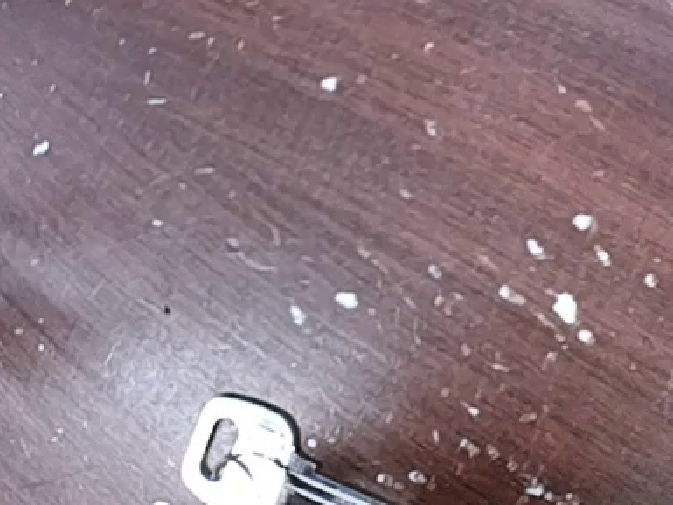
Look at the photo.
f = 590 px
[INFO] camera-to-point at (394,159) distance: 10.9 cm
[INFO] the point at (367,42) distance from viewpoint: 11.1 cm
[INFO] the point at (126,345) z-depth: 12.1 cm
